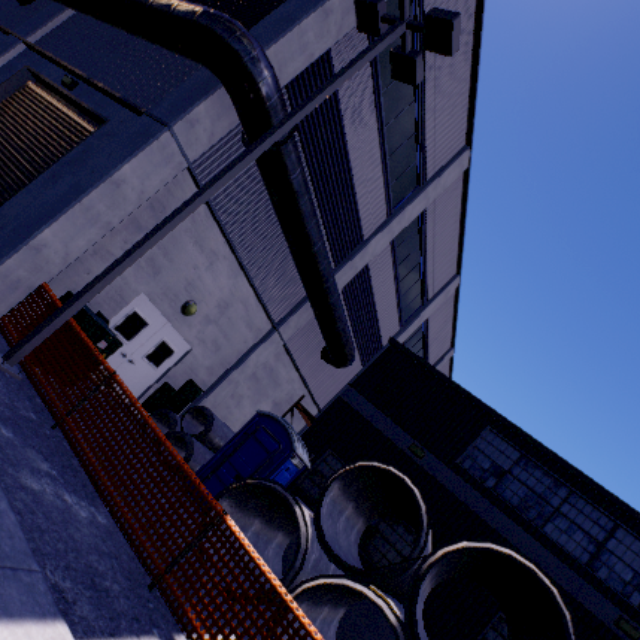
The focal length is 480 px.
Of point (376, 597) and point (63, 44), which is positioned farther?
point (63, 44)

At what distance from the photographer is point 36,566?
147 inches

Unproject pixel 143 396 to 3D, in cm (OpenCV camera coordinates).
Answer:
(-511, 220, 1321)

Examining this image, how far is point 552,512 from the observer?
1339 centimetres

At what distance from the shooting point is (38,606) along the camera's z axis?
3.38 m

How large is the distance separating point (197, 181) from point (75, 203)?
270 cm

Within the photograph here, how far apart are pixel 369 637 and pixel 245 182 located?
39.6ft

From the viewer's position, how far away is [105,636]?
4085 millimetres

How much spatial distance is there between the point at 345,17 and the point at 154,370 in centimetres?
999

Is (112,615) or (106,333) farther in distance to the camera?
(106,333)

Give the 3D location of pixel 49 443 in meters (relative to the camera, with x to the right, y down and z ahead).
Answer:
(-3.91, 1.79, 6.46)

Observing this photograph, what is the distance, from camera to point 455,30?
9242 mm

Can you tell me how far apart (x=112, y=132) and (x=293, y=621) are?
973cm

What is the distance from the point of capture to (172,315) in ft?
40.4

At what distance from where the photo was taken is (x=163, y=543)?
5.83m

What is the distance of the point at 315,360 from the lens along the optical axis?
19.6m

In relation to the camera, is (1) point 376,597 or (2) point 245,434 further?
(2) point 245,434

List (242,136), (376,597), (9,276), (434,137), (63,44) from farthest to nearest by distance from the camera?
1. (434,137)
2. (63,44)
3. (242,136)
4. (9,276)
5. (376,597)

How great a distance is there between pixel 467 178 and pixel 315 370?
385 inches

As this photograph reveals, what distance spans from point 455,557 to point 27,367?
24.7 feet

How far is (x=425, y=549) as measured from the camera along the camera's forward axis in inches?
334

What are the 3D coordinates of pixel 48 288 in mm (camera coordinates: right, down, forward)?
(-5241, -600, 8675)

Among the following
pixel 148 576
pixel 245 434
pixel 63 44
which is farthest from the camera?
pixel 63 44
